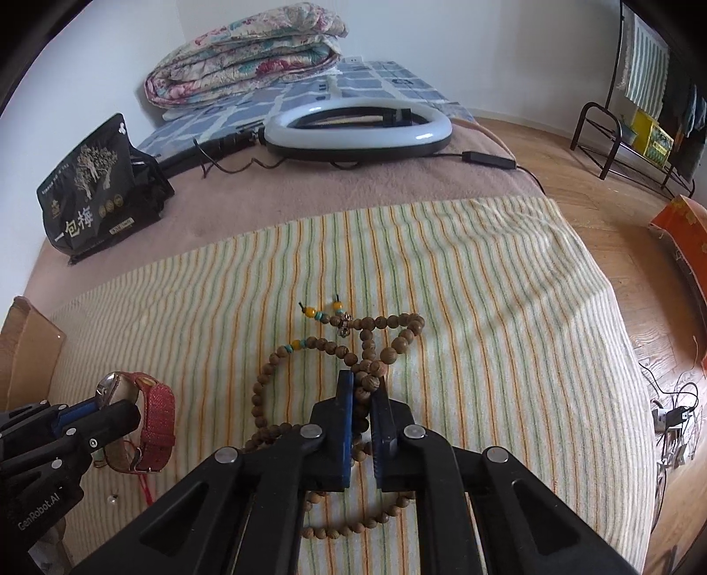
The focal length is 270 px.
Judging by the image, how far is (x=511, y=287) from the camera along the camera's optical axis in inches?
6.58

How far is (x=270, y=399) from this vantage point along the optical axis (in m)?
0.140

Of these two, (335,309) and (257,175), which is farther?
(257,175)

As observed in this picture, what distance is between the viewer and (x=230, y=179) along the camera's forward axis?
28.2 cm

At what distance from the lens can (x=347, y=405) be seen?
94mm

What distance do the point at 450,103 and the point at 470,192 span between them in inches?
15.88

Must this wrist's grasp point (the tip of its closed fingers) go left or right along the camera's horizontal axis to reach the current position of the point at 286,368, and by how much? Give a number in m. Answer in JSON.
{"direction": "left", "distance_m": 0.040}

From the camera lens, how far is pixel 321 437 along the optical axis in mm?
76

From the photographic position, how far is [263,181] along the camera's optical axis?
0.881 ft

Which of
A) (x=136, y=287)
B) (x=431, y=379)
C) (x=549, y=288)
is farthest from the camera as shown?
(x=136, y=287)

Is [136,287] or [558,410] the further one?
[136,287]

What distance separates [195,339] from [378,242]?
14.8 cm

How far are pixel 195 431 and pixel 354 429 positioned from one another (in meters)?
0.100

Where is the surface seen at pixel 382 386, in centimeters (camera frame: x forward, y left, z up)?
(11.0, -1.1, -3.3)

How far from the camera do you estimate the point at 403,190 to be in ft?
0.774

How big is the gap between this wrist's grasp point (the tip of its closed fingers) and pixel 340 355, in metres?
0.017

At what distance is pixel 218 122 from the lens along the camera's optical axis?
1.624ft

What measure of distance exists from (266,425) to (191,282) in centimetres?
13.3

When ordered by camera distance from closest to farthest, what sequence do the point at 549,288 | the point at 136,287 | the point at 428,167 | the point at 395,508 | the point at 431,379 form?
the point at 395,508
the point at 431,379
the point at 549,288
the point at 136,287
the point at 428,167

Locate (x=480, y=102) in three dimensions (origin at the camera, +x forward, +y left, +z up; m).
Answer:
(1.100, -0.714, 1.163)

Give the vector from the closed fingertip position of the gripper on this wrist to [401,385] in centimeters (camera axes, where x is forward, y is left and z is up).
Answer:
(1.1, -2.3, -0.5)

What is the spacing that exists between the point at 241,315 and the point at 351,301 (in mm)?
74

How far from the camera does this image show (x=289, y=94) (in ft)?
1.845

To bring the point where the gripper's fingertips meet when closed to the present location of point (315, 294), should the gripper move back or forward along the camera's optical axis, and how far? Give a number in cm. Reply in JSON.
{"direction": "forward", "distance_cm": 4.5}

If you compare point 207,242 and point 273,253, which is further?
point 207,242

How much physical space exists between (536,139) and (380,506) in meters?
1.729

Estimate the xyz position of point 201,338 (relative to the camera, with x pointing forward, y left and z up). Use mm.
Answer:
(164, 105, -21)
